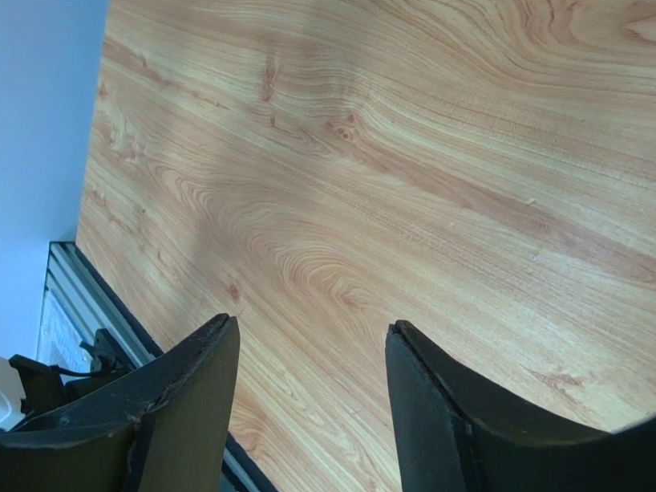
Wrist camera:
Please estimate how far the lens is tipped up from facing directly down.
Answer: 44 degrees
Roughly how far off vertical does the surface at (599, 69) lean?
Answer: 90 degrees
